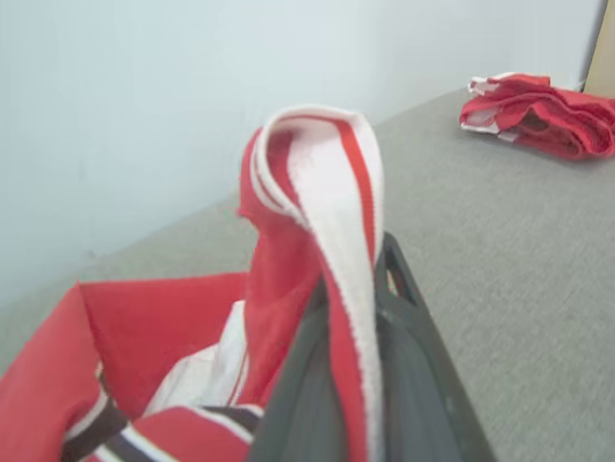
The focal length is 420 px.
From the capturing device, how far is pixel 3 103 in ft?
1.189

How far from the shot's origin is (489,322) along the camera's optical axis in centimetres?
21.9

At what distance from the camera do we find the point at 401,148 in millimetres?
385

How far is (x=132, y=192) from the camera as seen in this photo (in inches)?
18.50

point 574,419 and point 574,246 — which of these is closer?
point 574,419

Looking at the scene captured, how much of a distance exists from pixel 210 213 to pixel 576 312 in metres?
0.268

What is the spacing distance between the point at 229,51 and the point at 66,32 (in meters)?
0.159

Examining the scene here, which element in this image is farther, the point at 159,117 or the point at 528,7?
the point at 528,7

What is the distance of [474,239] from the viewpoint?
0.884 feet

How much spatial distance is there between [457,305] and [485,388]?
0.050 meters

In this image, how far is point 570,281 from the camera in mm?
235

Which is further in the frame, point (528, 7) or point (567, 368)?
point (528, 7)

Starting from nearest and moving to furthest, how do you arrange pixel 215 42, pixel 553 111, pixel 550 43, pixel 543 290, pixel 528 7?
pixel 543 290
pixel 553 111
pixel 215 42
pixel 528 7
pixel 550 43

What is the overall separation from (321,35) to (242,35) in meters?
0.115

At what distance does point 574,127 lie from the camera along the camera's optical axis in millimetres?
316

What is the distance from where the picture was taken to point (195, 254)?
0.297 metres

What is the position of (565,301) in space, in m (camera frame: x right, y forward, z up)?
(0.148, 0.224, -0.041)

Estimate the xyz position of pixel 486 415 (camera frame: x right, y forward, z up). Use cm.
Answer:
(8.1, 18.2, -8.4)

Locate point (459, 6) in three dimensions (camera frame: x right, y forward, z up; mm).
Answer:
(259, 653, 385)

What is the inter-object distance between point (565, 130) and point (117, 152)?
0.431m

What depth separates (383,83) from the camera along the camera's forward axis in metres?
0.627

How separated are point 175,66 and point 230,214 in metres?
0.202

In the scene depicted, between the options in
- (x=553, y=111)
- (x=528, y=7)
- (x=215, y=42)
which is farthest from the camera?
(x=528, y=7)
